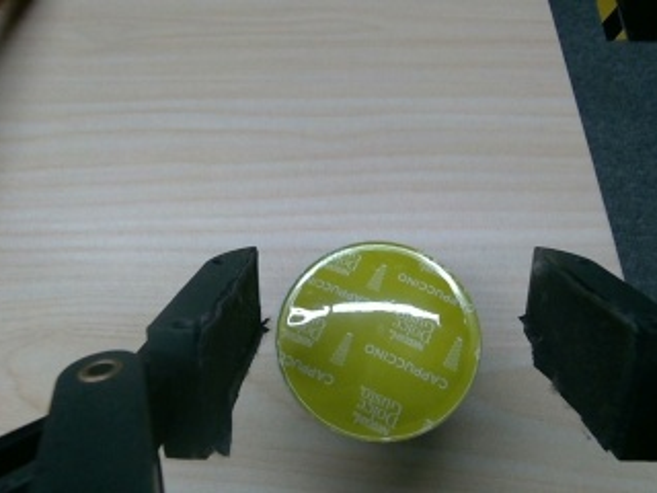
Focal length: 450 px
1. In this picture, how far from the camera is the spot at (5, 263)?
17.9 cm
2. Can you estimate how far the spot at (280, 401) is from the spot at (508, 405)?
7.2 cm
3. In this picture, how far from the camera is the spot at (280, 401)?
14.4 cm
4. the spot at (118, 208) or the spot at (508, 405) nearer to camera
the spot at (508, 405)
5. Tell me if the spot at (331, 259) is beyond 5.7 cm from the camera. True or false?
true
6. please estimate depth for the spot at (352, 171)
18.3 cm
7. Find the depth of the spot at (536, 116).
18.7 cm
